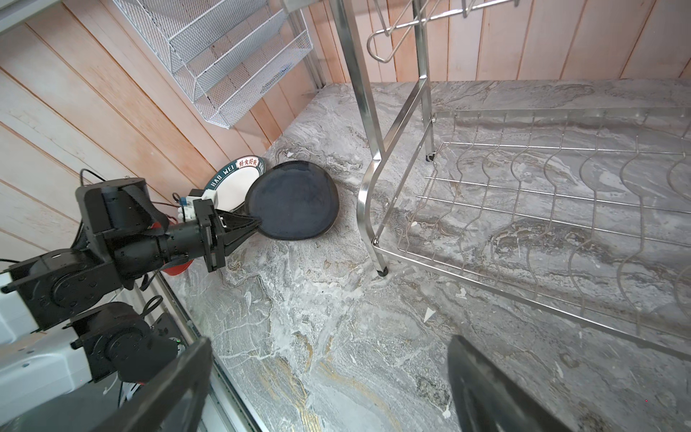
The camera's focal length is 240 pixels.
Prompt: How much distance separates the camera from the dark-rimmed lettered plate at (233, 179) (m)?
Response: Its depth is about 0.661 m.

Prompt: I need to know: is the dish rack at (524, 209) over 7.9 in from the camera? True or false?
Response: true

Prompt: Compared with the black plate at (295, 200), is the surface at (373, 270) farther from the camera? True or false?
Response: false

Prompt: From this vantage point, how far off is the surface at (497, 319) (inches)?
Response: The surface at (497, 319) sits about 11.0 in away.

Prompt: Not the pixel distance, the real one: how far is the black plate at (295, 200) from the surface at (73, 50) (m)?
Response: Just about 0.478 m.

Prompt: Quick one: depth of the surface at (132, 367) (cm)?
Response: 32.0 cm, roughly.

